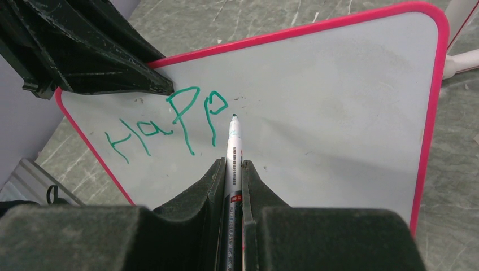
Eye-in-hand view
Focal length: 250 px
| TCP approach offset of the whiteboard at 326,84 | 7.1 centimetres |
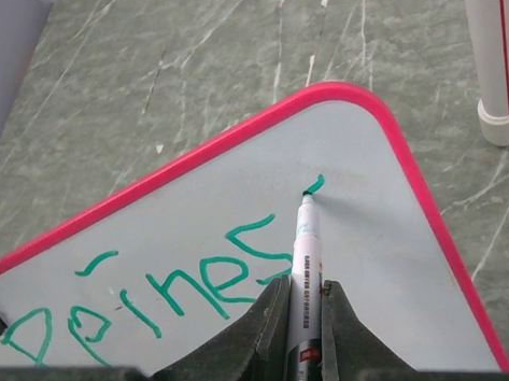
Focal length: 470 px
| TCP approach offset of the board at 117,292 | 3.4 centimetres |
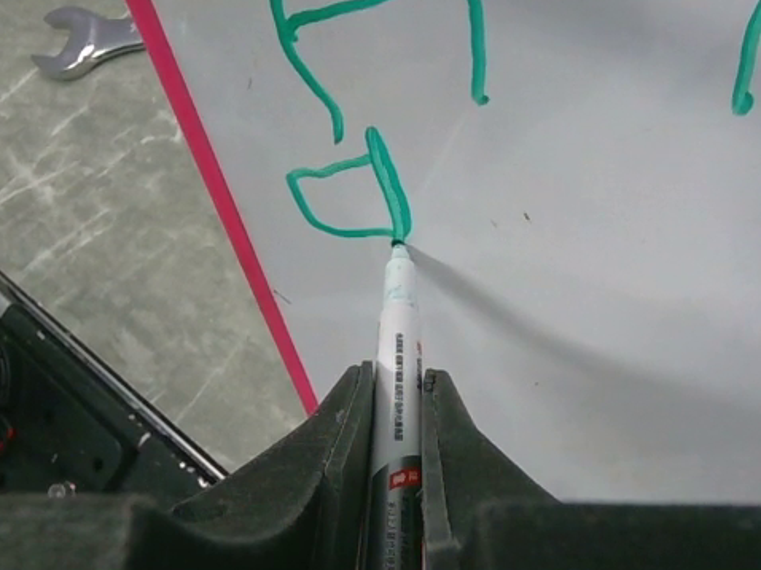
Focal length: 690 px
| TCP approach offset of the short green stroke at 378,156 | 5.4 centimetres |
